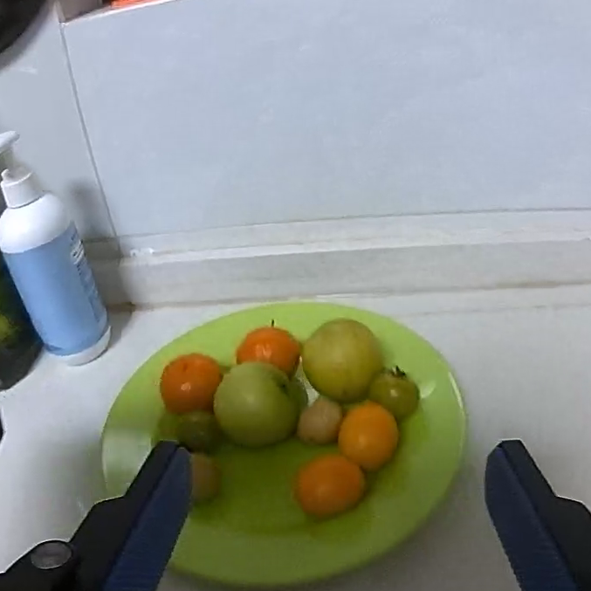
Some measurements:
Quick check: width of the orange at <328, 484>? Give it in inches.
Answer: It measures about 1.4 in.
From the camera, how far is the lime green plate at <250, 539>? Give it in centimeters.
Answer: It's 25.5 cm away.
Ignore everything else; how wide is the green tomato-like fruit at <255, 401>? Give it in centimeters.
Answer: Maybe 4.9 cm.
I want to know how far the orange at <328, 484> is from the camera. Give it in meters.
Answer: I'd estimate 0.259 m.
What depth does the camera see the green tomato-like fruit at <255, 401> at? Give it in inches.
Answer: Close to 11.5 in.
